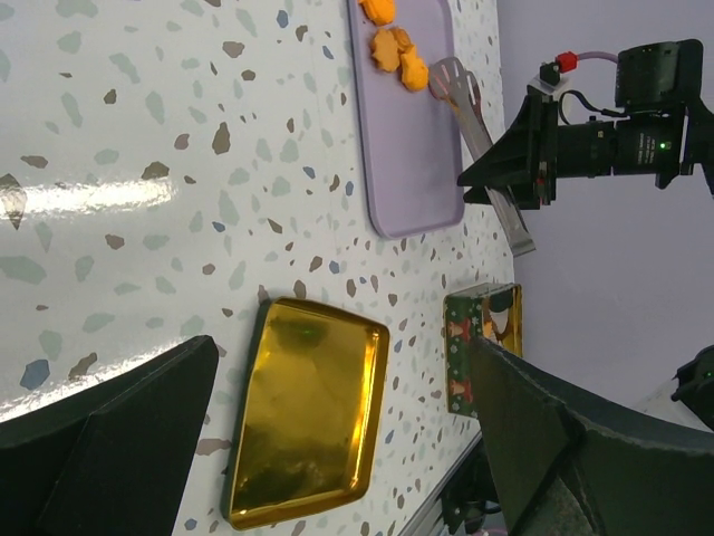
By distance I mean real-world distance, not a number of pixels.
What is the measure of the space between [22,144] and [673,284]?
85.8cm

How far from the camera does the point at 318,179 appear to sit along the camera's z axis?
1.305 feet

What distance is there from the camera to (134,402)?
0.305 ft

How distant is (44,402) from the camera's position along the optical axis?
0.751 feet

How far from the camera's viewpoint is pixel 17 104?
219 mm

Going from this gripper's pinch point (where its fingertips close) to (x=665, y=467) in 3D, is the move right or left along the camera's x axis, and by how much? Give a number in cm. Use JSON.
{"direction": "right", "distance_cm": 4.6}

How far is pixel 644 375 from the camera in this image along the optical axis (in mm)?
774

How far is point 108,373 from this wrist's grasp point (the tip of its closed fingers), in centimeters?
18.1

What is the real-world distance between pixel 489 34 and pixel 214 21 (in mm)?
568

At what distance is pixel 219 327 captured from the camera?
315 mm

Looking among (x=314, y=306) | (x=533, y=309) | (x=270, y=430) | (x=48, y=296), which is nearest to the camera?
(x=48, y=296)

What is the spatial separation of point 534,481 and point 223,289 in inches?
10.50

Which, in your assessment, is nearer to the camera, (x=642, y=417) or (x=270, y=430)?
(x=642, y=417)

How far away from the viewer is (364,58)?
1.442 feet

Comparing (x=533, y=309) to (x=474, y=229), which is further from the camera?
(x=533, y=309)

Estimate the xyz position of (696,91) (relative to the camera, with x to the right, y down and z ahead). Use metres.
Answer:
(0.307, -0.167, 0.397)

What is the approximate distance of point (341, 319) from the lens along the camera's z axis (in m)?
0.42

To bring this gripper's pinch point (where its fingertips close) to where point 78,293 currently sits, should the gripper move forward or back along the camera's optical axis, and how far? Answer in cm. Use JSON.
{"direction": "forward", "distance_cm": 9.3}

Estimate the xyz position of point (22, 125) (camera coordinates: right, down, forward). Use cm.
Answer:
(-17.5, -7.5, 22.1)

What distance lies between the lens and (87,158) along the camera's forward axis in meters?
0.24

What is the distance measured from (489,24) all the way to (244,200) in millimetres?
614

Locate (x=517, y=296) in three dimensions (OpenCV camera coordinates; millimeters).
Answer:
(241, 39, 684)

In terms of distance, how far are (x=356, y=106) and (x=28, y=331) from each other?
13.34 inches

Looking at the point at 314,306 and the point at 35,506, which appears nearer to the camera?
the point at 35,506

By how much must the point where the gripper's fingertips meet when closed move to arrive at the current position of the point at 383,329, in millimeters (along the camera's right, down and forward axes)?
(28, 37, 313)

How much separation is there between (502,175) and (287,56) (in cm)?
24.8

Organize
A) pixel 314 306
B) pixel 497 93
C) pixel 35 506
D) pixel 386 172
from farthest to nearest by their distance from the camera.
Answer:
pixel 497 93 → pixel 386 172 → pixel 314 306 → pixel 35 506
